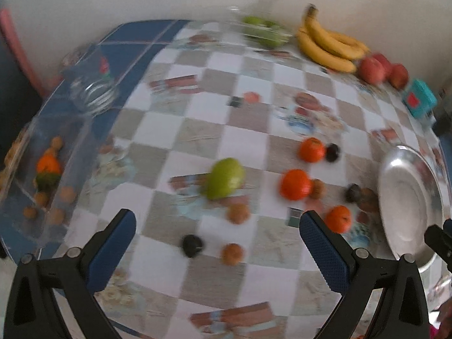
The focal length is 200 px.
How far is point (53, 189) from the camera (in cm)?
23.8
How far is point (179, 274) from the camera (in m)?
0.20
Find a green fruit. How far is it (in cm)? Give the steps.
Location: (225, 178)
Edge pixels: (205, 190), (241, 165)
Apparent span = sqrt((241 - 205)^2 + (190 - 165)^2) = 44 px
True span: about 5.2 cm
Depth = focal length * true span / apparent span = 200 * 5.2 / 44 = 23.6 cm
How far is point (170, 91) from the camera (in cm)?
33.6
